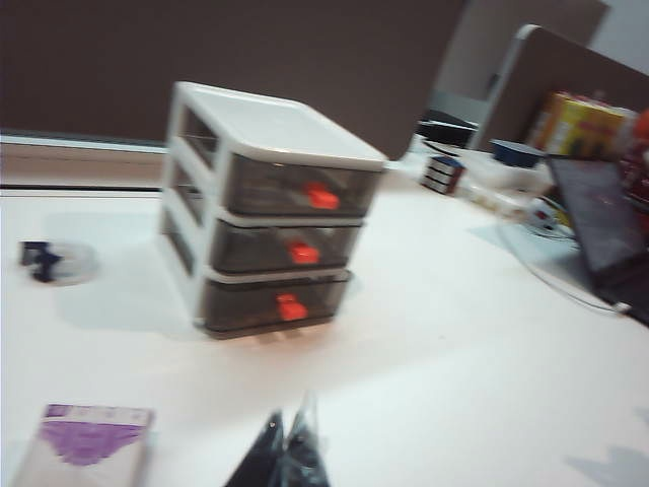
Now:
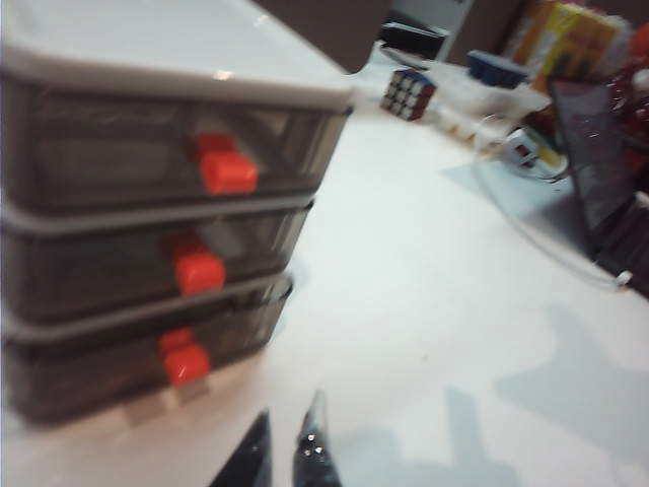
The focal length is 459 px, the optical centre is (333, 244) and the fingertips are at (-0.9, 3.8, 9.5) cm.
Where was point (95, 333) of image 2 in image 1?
[248, 284]
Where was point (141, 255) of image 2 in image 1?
[274, 243]
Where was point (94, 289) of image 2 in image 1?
[251, 259]
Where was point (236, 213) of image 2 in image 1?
[321, 227]
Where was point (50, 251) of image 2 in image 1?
[235, 236]
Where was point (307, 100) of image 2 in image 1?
[361, 165]
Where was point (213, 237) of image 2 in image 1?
[308, 242]
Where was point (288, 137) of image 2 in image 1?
[348, 189]
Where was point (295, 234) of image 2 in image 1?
[351, 244]
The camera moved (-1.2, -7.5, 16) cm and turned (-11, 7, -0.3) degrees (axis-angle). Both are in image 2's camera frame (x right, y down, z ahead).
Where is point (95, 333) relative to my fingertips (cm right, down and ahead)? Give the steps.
In image 1: (248, 284)
Lens distortion: small
Without the rotation = (248, 284) rotated by (11, -7, 0.3) degrees = (188, 195)
Parallax in y = 195 - 333 = -138 px
Pixels from centre = 195 - 244 = -49 px
Depth = (focal length * move down - pixels from centre * move ahead) / parallax = (459 * (-7.5) - (-49) * 16) / (-138) = (-3442.5 - (-784)) / (-138) = -2658.5 / (-138) = 19.3 cm
Right of the camera = (x - centre x) * depth / focal length = (95 - 333) * 19.3 / 459 = -10.0 cm
Down from the camera = (y - centre y) * depth / focal length = (333 - 244) * 19.3 / 459 = 3.7 cm
Offset = (right, down, depth) - fingertips = (-10.0, 3.7, 19.3) - (-0.9, 3.8, 9.5) = (-9.1, -0.1, 9.8) cm
Between the fingers? no
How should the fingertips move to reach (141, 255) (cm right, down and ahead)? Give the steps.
In image 1: (274, 243)
Lens distortion: small
Without the rotation = (274, 243) rotated by (11, -7, 0.3) degrees = (214, 152)
Parallax in y = 152 - 255 = -103 px
Pixels from centre = 152 - 244 = -92 px
Depth = (focal length * move down - pixels from centre * move ahead) / parallax = (459 * (-7.5) - (-92) * 16) / (-103) = (-3442.5 - (-1472)) / (-103) = -1970.5 / (-103) = 19.1 cm
Right of the camera = (x - centre x) * depth / focal length = (141 - 333) * 19.1 / 459 = -8.0 cm
Down from the camera = (y - centre y) * depth / focal length = (255 - 244) * 19.1 / 459 = 0.5 cm
Offset = (right, down, depth) - fingertips = (-8.0, 0.5, 19.1) - (-0.9, 3.8, 9.5) = (-7.1, -3.3, 9.6) cm
Between the fingers? no
